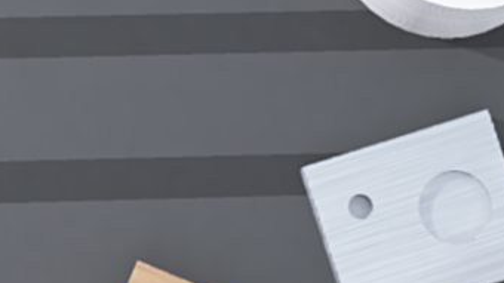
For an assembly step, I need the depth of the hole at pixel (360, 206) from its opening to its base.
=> ~0.010 m.
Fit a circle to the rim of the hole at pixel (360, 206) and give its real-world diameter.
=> ~0.010 m.
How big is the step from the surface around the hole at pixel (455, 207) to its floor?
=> ~0.004 m.
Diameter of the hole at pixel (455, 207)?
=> ~0.030 m.
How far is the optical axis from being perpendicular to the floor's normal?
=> ~82 deg.
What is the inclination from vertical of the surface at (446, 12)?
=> ~1 deg.
